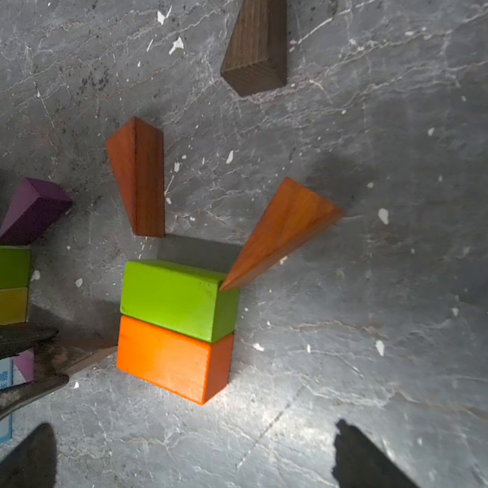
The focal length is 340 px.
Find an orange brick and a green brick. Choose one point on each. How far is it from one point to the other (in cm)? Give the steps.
Orange brick: pixel (176, 361), depth: about 17.9 cm
Green brick: pixel (173, 296), depth: about 18.1 cm
Difference in the image plane: about 3.2 cm
Depth difference = 18.1 - 17.9 = 0.2 cm
Total distance = sqrt(difference in the image plane^2 + depth difference^2) = sqrt(3.2^2 + 0.2^2) = 3.2 cm
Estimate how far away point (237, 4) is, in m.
0.20
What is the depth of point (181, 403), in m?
0.21
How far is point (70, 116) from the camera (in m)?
0.27
